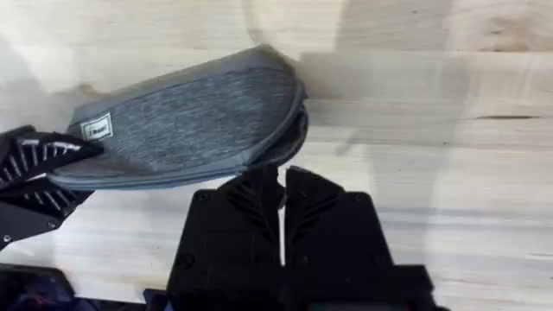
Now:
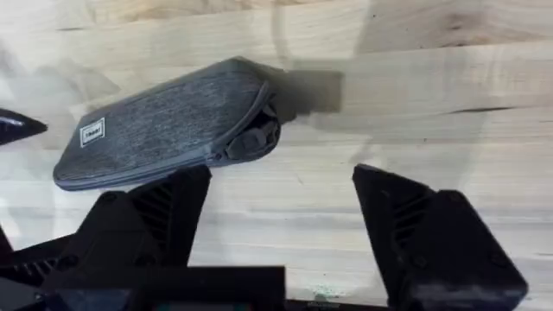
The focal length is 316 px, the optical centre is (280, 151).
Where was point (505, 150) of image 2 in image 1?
[521, 158]
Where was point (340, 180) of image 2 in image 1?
[352, 178]
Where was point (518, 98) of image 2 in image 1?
[543, 108]
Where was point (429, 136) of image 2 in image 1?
[449, 140]
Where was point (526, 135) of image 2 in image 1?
[544, 144]
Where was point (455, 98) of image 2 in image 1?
[483, 104]
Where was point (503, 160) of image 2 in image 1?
[517, 167]
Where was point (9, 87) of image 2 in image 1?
out of view
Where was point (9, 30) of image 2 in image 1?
out of view
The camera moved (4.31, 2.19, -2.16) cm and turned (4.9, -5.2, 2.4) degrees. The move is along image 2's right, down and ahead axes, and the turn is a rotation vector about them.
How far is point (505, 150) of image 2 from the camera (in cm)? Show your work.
In image 1: (521, 158)
Lens distortion: small
Corrected for the turn = (521, 158) rotated by (-4.9, 5.2, -2.4) degrees = (572, 175)
Parallax in x = 572 - 505 = 67 px
Pixels from centre = 572 - 280 = 292 px
Depth = (focal length * move right - pixels from centre * move ahead) / parallax = (316 * 4.31 - 292 * (-2.16)) / 67 = (1361.96 - (-630.72)) / 67 = 1992.68 / 67 = 29.7 cm
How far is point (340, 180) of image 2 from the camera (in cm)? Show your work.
In image 1: (352, 178)
Lens distortion: small
Corrected for the turn = (352, 178) rotated by (-4.9, 5.2, -2.4) degrees = (386, 203)
Parallax in x = 386 - 340 = 46 px
Pixels from centre = 386 - 280 = 106 px
Depth = (focal length * move right - pixels from centre * move ahead) / parallax = (316 * 4.31 - 106 * (-2.16)) / 46 = (1361.96 - (-228.96)) / 46 = 1590.92 / 46 = 34.6 cm
